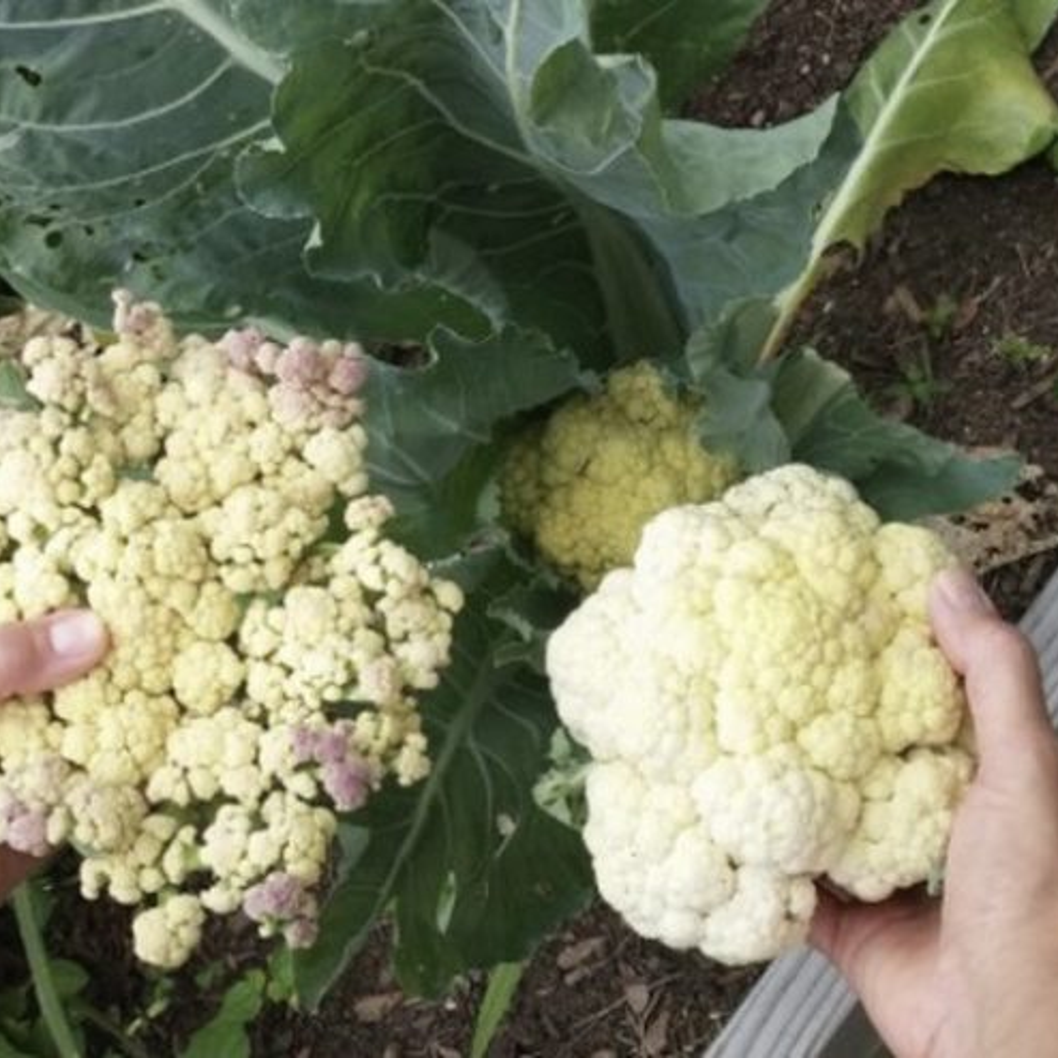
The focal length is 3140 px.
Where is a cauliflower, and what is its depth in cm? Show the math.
Pixel: (178, 602)
Edges: (63, 339), (294, 936)
Size in the image = √((294 - 63)² + (936 - 339)²) = 640 px
Actual size ≈ 19.0 cm
Depth = focal length × actual size / size in the image = 3140 × 19.0 / 640 = 93.2 cm
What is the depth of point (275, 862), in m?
0.911
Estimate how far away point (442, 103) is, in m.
1.018
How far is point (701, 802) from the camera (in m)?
0.971
